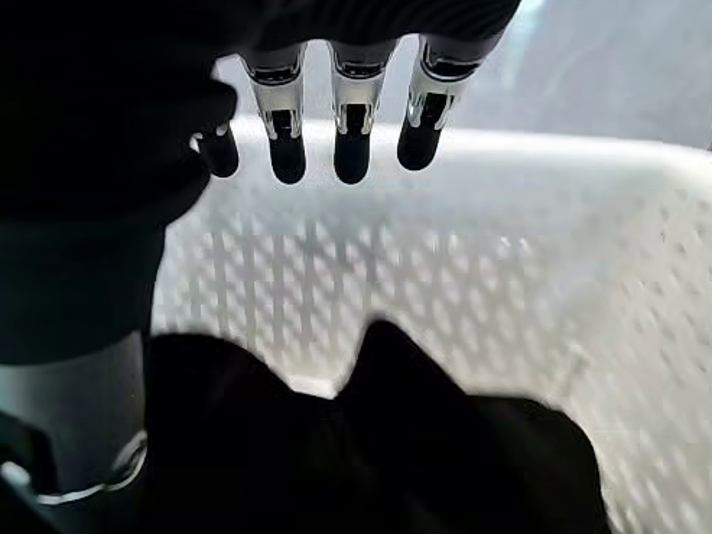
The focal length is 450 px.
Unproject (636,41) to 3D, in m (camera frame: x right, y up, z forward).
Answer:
(0.238, 0.193, 0.418)

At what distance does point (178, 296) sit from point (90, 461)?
0.210m

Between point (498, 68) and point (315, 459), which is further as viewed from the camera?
point (498, 68)

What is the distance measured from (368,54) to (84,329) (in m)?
0.102

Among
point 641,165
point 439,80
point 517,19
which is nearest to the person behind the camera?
point 439,80

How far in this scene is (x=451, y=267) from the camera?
25.4 centimetres

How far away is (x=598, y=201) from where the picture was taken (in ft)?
0.751

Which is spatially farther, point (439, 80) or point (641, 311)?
point (641, 311)

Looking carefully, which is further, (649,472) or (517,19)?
(517,19)

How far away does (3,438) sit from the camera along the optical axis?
0.199 ft

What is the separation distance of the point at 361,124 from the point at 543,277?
0.141 metres

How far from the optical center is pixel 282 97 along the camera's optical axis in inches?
5.83

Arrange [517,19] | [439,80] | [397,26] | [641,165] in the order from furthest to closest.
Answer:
[517,19] > [641,165] > [439,80] > [397,26]

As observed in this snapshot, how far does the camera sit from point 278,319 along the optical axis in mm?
274

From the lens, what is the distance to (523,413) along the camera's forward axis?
0.547 feet

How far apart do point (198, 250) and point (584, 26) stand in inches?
14.95

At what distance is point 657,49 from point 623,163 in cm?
28.0

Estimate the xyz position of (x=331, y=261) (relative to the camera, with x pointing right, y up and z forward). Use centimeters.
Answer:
(-1.4, 0.3, 25.7)

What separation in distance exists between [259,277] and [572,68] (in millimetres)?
349

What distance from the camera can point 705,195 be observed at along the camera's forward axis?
7.70 inches

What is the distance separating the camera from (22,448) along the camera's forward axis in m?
0.062

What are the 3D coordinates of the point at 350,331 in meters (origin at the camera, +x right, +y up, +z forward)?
(-0.004, -0.039, 0.274)

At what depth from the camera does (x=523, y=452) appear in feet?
0.411
